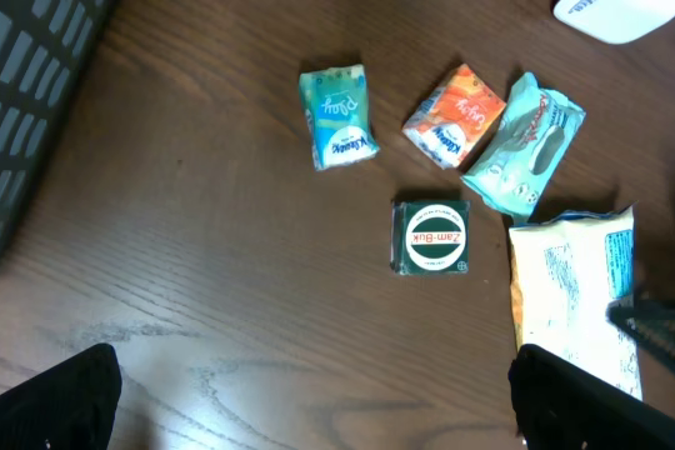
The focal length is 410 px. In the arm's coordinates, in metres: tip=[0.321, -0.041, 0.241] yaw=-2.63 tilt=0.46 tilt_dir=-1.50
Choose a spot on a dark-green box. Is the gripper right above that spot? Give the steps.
Dark-green box: at (429, 223)
Spot straight below the gripper: (248, 253)
Offset right in the image ≈ 0.147 m
Offset up in the image ≈ 0.027 m
Image right, in the arm's axes = (cos(yaw), sin(yaw)) = (cos(-2.63), sin(-2.63)) = (-0.872, -0.490)
Image up, in the arm's axes = (-sin(yaw), cos(yaw)) = (0.490, -0.872)
Move = offset right · image right + offset up · image up = 0.147 · (-0.872, -0.490) + 0.027 · (0.490, -0.872) = (-0.115, -0.096) m
Goal = tip + move = (0.321, -0.041) + (-0.115, -0.096) = (0.206, -0.137) m
Length of the move = √((-0.115)² + (-0.096)²) = 0.150 m
Lined up (within 0.02 m)? 0.150 ≥ 0.02, so no
